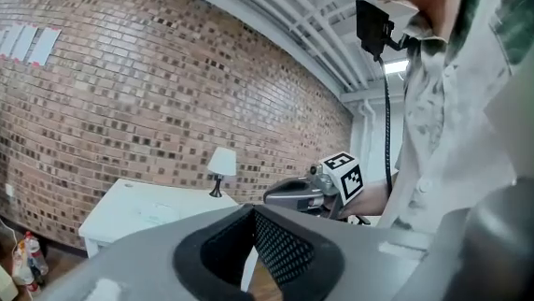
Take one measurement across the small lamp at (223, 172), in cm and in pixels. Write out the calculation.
Physical size ≈ 16.2 cm
Edges: (212, 172), (235, 172)
Apparent size = 235 − 212 = 23 px
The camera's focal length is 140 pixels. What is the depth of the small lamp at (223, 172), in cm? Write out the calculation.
Distance from the camera = focal length × physical size ÷ apparent size = 140 × 16.2 ÷ 23 = 98.6 cm
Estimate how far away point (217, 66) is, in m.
1.054
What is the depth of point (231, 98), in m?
1.139
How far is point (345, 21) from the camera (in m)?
1.196
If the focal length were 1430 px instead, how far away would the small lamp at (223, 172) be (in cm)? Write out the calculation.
Distance from the camera = focal length × physical size ÷ apparent size = 1430 × 16.2 ÷ 23 = 1007.2 cm
